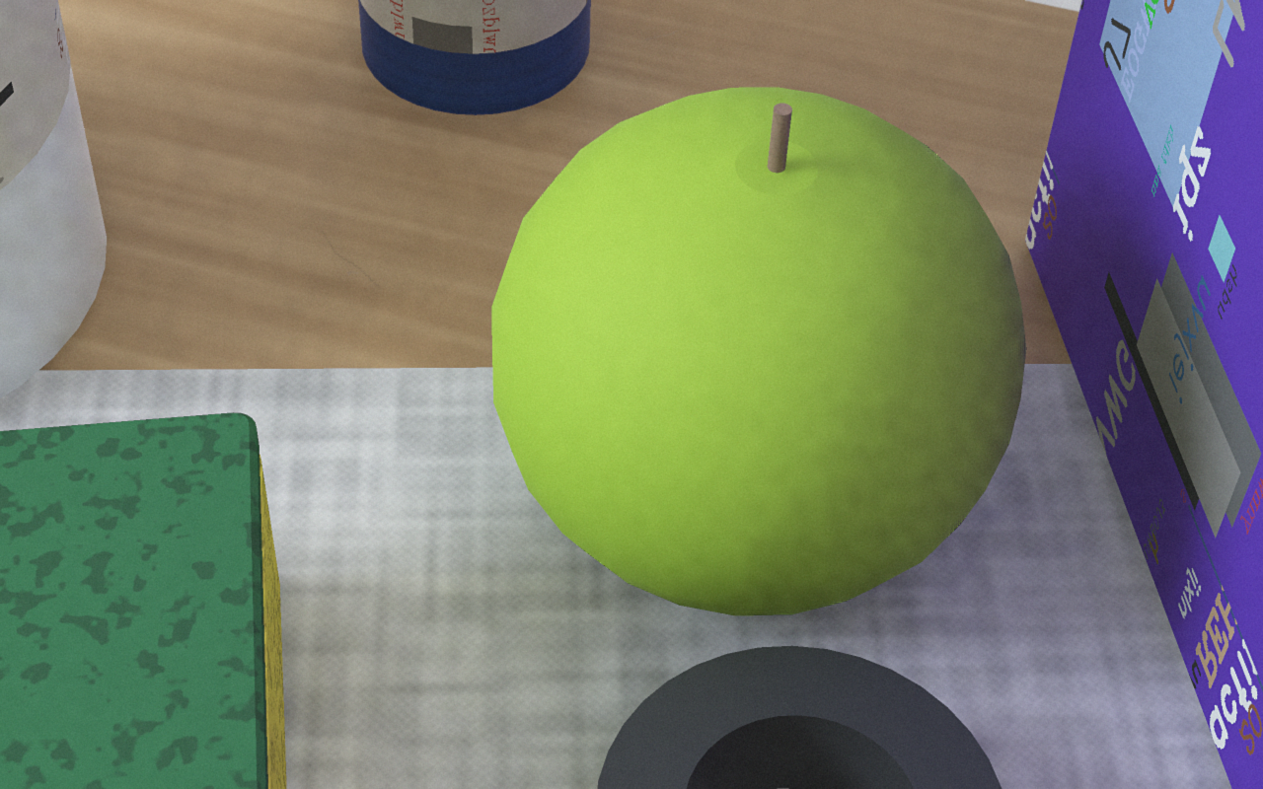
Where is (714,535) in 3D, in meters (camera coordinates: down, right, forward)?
(0.019, 0.011, 0.284)

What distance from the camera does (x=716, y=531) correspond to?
0.283 m

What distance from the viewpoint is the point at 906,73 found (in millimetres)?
417

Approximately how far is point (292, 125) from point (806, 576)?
0.161 metres

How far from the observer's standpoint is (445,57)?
1.293 ft

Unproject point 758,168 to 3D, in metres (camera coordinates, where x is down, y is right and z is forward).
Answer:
(-0.031, 0.017, 0.286)

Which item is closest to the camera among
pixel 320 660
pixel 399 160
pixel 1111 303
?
pixel 320 660

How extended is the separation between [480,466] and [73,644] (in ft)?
0.295

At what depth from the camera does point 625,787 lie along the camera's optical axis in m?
0.282

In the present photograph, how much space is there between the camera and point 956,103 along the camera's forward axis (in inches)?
16.19

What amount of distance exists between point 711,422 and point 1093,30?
0.110 metres

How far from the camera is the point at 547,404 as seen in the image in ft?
0.949

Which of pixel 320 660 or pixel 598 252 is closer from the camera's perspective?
pixel 598 252

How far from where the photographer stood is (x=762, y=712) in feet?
0.954

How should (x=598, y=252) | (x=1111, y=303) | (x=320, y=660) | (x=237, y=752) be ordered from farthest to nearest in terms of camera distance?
(x=1111, y=303)
(x=320, y=660)
(x=598, y=252)
(x=237, y=752)

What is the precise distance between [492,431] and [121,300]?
7.2cm

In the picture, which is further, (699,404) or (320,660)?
(320,660)

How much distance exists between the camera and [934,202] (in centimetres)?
29.0

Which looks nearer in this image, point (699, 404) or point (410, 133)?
point (699, 404)

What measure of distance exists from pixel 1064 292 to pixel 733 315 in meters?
0.108

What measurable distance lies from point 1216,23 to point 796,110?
5.9cm

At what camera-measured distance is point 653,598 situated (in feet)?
1.073

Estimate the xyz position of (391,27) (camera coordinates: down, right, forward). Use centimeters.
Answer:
(-6.9, -4.5, 39.5)
